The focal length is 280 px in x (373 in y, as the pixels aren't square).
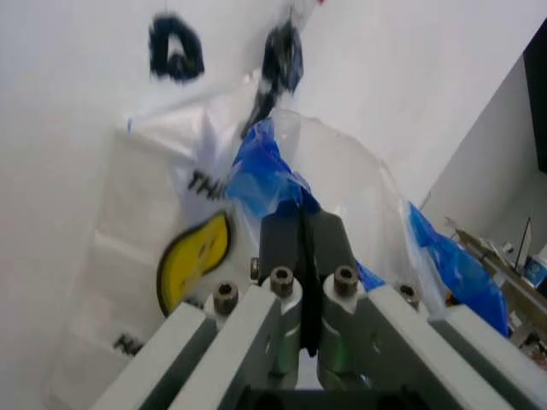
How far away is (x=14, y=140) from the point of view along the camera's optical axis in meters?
0.26

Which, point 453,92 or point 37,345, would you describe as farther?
point 453,92

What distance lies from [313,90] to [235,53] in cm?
12.6

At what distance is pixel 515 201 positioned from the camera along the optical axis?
4.47 metres

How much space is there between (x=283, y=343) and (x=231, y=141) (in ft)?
0.82

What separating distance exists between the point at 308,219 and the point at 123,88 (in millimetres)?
263

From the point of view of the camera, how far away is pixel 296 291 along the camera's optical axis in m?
0.09

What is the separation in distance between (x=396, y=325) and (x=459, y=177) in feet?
13.59

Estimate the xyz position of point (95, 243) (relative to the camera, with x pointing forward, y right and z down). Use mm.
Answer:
(311, -203, 30)

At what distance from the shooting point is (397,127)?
52.0 centimetres

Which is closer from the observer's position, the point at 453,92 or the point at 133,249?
the point at 133,249

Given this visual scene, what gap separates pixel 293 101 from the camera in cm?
39.2

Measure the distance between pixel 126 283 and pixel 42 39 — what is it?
0.630 feet

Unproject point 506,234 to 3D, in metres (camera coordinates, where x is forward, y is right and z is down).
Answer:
(4.377, 3.684, 0.321)

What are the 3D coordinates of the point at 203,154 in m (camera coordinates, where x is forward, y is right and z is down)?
(0.306, -0.078, -0.044)

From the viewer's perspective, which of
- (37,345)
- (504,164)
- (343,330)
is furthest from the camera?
(504,164)

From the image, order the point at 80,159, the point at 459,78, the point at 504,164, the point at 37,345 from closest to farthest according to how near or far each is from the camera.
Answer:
the point at 80,159 < the point at 37,345 < the point at 459,78 < the point at 504,164

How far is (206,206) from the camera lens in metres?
0.31

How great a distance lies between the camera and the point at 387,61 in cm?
44.2

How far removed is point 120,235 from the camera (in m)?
0.31

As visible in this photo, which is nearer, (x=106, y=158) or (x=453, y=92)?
(x=106, y=158)

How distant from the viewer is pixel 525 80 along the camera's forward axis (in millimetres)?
3600

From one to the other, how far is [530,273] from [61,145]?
75.14 inches
